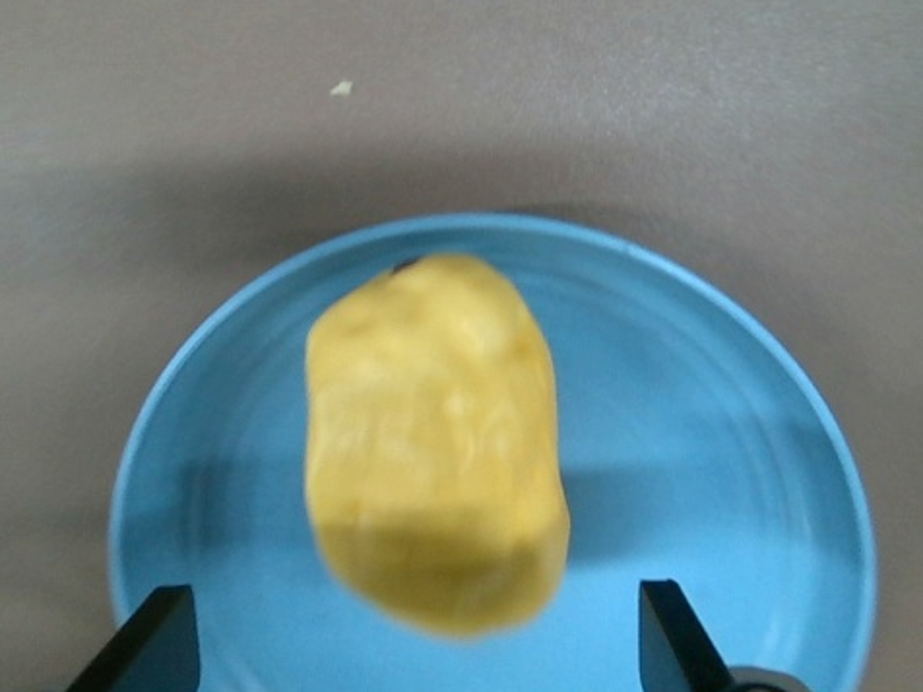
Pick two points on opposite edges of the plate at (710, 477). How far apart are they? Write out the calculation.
Real span ≈ 19.3 cm
Edges: (115, 500), (863, 500)
Span in pixels = 863 - 115 = 748 px
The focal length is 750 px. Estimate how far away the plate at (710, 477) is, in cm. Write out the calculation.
Distance = focal length * real span / span in pixels = 750 * 19.3 / 748 = 19.4 cm
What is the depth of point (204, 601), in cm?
21.5
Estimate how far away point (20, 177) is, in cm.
20.5
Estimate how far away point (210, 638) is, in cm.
21.7
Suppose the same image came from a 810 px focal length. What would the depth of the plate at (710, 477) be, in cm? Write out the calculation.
Distance = focal length * real span / span in pixels = 810 * 19.3 / 748 = 20.9 cm
